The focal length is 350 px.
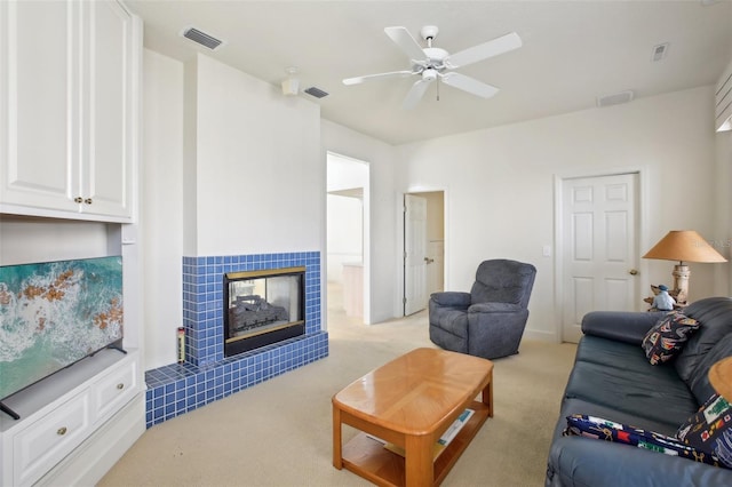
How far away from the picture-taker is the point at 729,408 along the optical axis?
3.34ft

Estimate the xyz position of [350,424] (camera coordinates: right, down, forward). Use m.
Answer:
(-0.08, 0.91, 1.75)

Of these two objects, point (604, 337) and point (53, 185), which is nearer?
point (53, 185)

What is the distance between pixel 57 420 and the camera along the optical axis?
155 cm

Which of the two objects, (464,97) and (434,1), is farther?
(464,97)

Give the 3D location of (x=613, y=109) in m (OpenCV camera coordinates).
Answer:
(2.66, -1.44, 3.75)

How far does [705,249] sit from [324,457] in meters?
3.31

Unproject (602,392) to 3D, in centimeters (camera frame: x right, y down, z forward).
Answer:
(119, 75, 176)

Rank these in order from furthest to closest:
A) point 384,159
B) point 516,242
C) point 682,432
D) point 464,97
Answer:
point 384,159
point 516,242
point 464,97
point 682,432

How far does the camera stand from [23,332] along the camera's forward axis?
1.53 meters

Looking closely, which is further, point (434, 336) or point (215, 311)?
point (434, 336)

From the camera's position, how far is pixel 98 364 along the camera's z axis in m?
1.95

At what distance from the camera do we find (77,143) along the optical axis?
1705 mm

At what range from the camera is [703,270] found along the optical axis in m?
3.33

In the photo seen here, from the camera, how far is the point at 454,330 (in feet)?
11.7

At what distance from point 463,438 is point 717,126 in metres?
3.49

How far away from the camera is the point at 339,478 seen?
5.90 ft

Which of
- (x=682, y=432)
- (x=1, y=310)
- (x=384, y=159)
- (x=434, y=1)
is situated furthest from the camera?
(x=384, y=159)

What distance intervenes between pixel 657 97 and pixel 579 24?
1.91 meters

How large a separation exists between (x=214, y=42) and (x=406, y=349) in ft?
11.0

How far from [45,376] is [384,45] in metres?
2.82

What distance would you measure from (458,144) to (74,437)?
15.5 ft

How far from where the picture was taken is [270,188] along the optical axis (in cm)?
328
